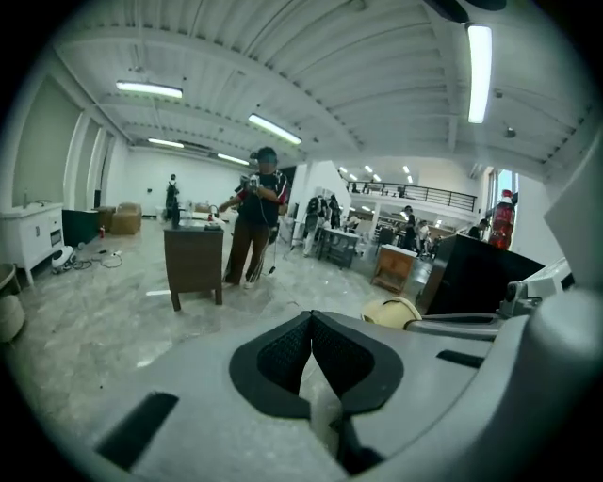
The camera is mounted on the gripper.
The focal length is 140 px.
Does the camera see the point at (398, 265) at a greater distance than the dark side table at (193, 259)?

Yes.

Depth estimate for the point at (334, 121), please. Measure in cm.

The camera is 209.5 centimetres from the point at (334, 121).

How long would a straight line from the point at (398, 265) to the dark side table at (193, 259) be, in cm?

Just about 280.1 centimetres.

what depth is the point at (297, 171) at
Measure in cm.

Roughly 441.7 centimetres from the viewpoint.

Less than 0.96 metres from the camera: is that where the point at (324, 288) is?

No.

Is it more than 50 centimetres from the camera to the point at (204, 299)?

Yes.

